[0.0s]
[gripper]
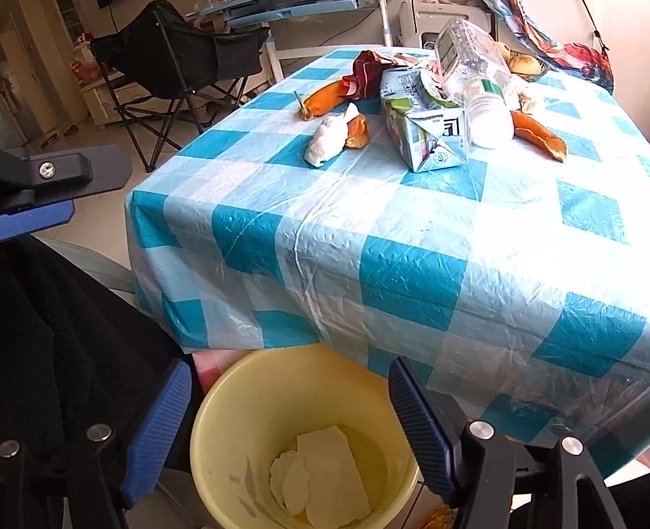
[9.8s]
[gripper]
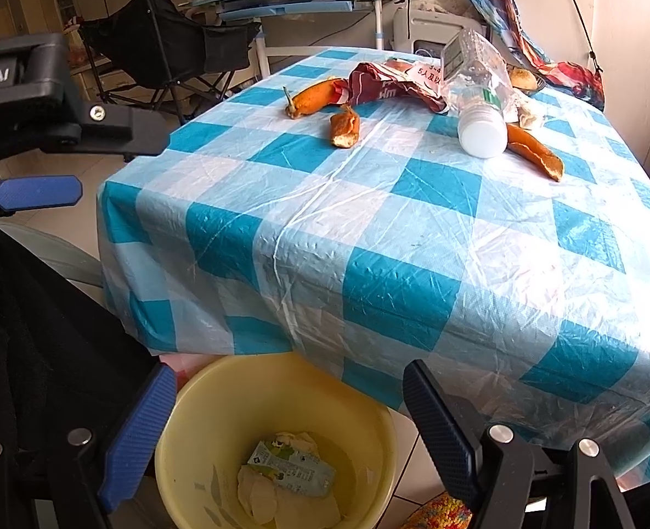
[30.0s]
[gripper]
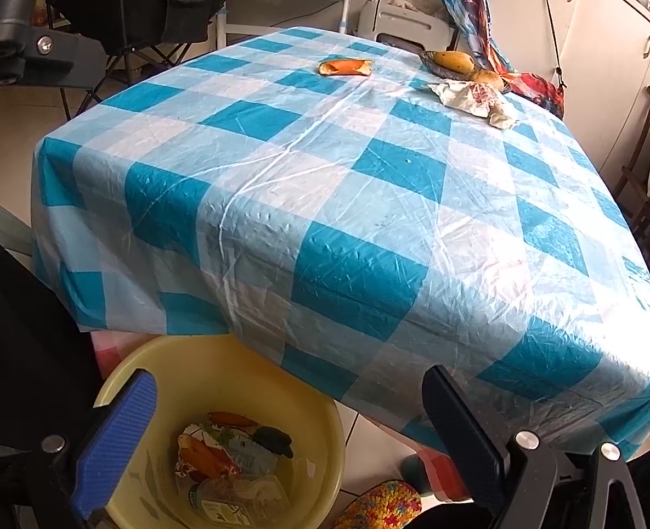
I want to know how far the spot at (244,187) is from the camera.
15.9 centimeters

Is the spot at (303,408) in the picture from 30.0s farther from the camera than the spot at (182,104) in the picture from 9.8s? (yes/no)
no

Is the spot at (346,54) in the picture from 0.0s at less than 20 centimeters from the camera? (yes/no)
no

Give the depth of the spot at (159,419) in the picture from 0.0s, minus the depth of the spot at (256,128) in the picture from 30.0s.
-12.6 centimeters

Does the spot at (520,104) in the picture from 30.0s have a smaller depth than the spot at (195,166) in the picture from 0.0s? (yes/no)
no

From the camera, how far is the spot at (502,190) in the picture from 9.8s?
20.5 centimeters

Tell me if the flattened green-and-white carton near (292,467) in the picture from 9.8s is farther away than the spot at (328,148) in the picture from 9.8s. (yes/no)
yes

